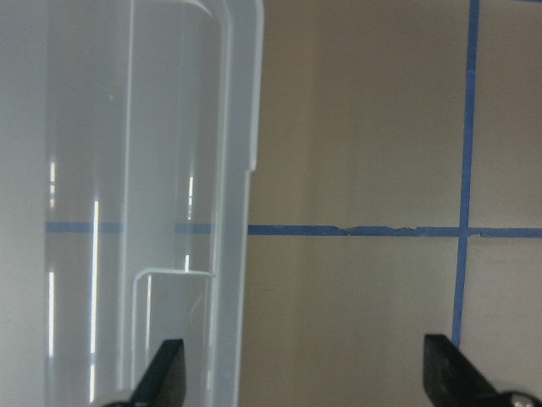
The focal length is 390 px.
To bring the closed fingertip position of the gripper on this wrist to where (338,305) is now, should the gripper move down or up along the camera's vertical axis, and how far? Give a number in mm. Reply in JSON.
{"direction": "down", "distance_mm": 47}

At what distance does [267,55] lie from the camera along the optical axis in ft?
1.215

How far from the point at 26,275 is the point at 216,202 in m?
0.190

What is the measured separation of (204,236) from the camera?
37.9 cm

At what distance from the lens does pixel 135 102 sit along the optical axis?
0.362m

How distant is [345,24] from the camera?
374mm

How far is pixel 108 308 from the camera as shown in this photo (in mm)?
377

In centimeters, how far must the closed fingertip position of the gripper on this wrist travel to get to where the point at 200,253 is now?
23.7

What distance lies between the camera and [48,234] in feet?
1.198

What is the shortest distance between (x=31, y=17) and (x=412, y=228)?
1.341ft

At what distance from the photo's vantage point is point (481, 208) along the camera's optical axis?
404mm

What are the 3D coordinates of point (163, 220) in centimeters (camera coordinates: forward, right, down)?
(37.4, -10.8, 1.8)

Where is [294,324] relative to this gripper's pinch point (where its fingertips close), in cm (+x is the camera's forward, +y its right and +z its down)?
(23.6, 0.8, 6.5)

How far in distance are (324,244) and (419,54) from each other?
209 millimetres

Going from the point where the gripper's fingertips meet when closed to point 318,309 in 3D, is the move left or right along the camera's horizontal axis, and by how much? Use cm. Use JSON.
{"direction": "right", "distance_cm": 3.2}

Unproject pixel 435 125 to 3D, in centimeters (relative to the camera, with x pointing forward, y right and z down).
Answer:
(39.2, 16.0, -7.6)

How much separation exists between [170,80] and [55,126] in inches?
4.46

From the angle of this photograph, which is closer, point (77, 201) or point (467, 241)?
point (77, 201)

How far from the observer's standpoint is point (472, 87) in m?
0.392

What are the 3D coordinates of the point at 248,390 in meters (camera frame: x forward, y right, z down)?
(0.398, -0.028, 0.193)

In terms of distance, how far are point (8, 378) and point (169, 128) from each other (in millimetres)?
285

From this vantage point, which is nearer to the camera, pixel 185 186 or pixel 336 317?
pixel 185 186

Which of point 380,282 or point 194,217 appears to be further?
point 380,282

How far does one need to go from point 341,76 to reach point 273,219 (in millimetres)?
153

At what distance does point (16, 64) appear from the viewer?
0.349 m
